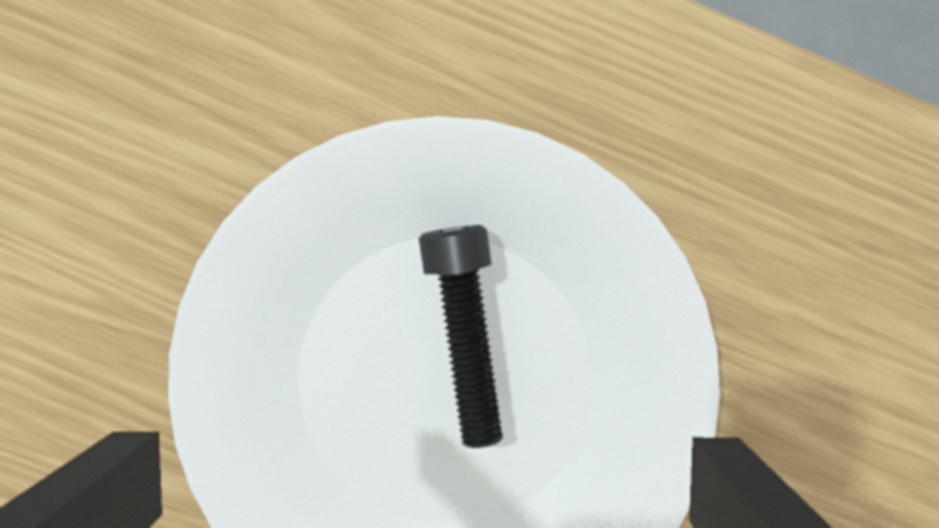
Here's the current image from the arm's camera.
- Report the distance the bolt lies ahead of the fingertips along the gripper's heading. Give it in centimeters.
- 11.5 centimetres
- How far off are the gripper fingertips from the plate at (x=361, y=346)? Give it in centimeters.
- 14.1 centimetres
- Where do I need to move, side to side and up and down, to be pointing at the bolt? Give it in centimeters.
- 0.6 centimetres right, then 0.7 centimetres up
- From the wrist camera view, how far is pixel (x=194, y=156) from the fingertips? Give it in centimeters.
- 18.3 centimetres
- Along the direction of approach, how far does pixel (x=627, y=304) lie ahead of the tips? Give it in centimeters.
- 12.9 centimetres
